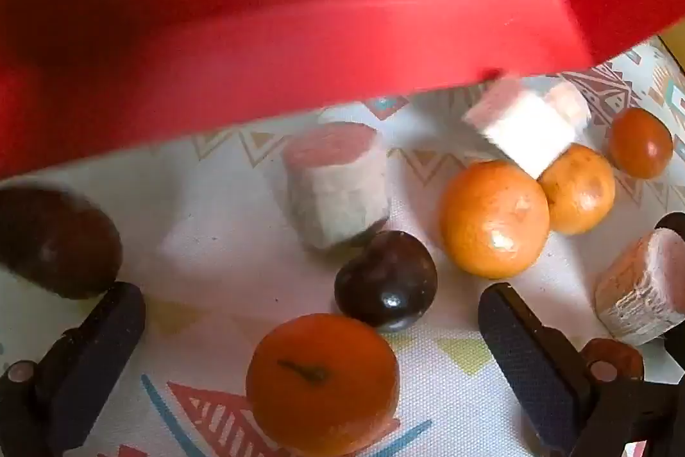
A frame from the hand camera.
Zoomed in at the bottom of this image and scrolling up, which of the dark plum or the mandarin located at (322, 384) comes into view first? The mandarin.
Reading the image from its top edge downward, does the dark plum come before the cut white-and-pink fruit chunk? No.
